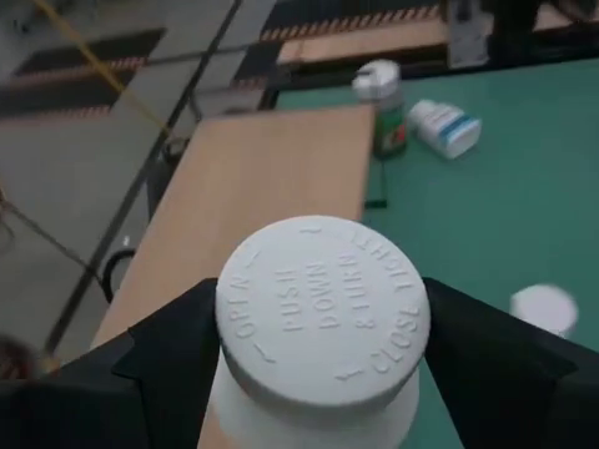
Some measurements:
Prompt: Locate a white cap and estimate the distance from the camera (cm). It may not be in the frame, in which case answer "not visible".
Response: (322, 311), 9.0 cm

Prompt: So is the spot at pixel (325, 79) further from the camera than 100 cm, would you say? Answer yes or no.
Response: No.

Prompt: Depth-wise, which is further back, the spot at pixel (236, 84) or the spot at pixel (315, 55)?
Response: spot at pixel (236, 84)

